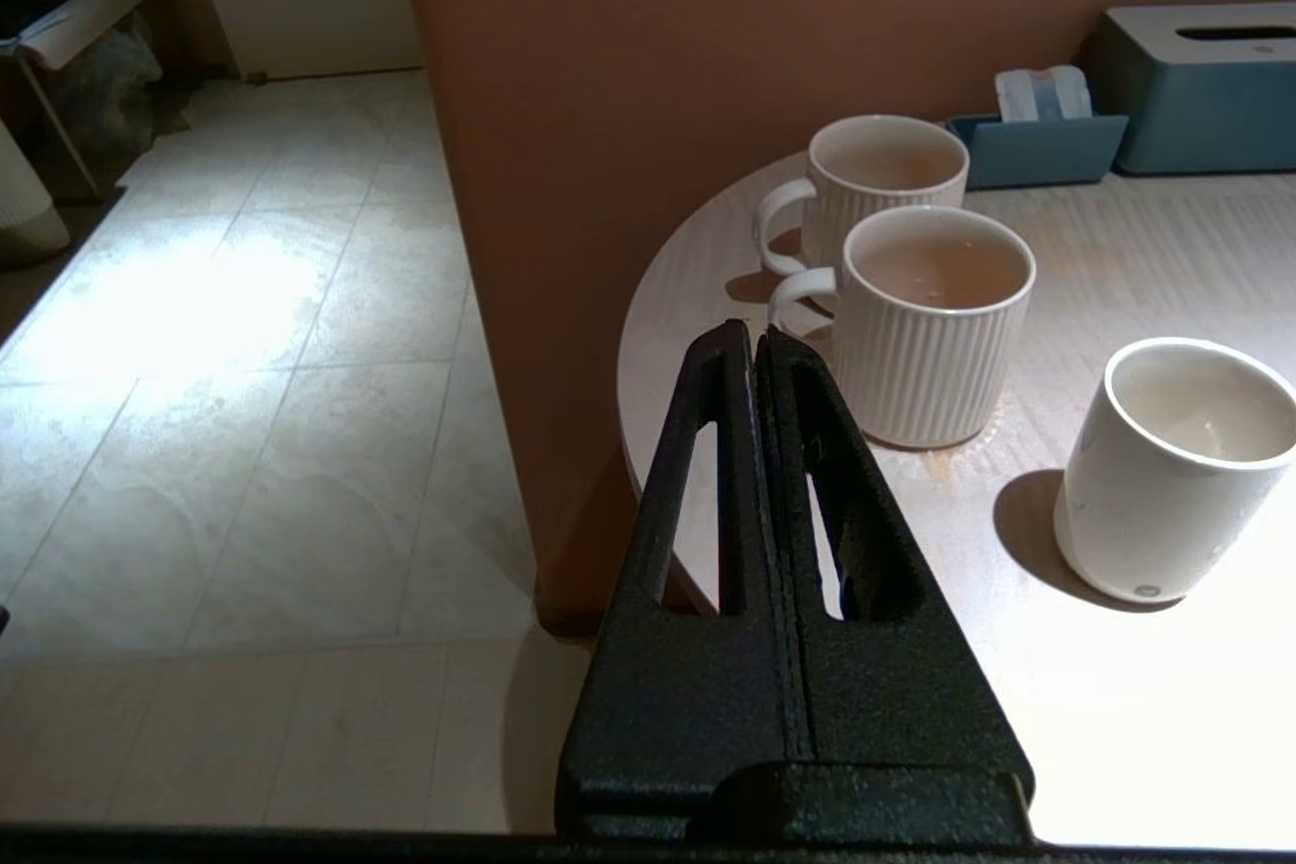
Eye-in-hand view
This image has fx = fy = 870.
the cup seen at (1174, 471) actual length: 11.8 cm
